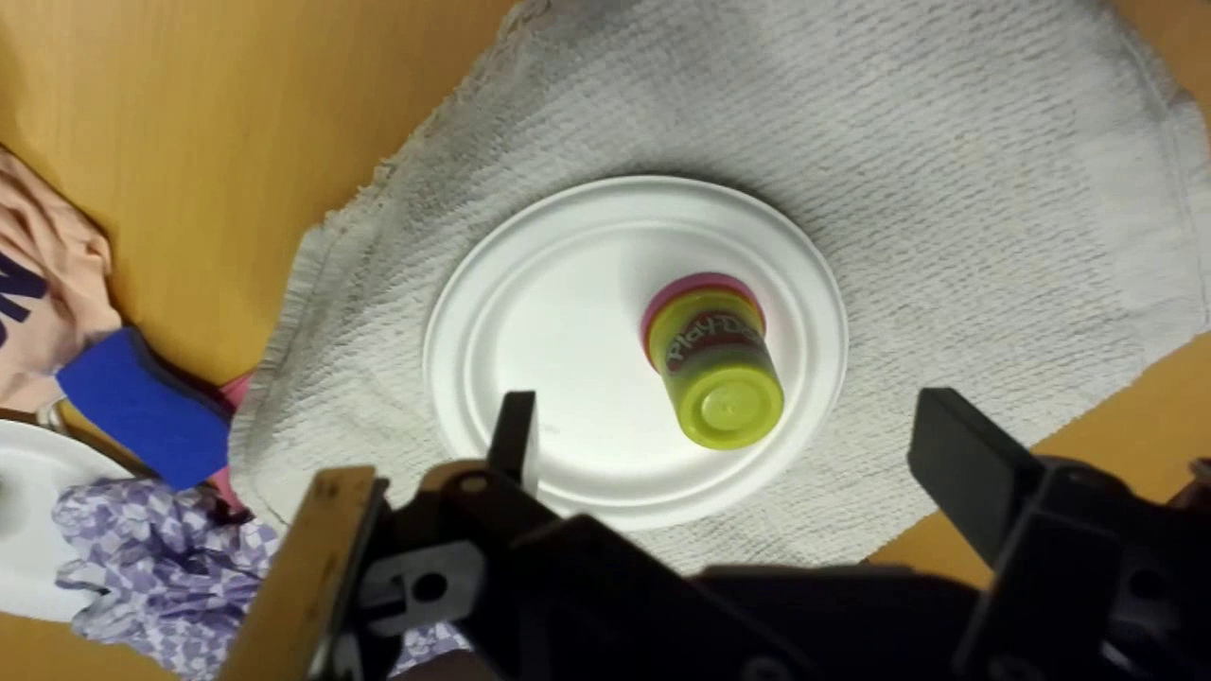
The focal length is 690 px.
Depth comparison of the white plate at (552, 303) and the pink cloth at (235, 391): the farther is the pink cloth.
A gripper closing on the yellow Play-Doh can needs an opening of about 4 cm.
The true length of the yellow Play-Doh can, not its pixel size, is 7 cm.
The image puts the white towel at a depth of 27 cm.
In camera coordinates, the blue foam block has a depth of 43 cm.
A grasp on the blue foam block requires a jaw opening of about 5 cm.
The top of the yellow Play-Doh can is 19 cm above the work surface.
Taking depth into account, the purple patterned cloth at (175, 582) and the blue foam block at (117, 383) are 15 cm apart.
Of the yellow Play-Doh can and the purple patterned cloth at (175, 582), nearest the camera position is the yellow Play-Doh can.
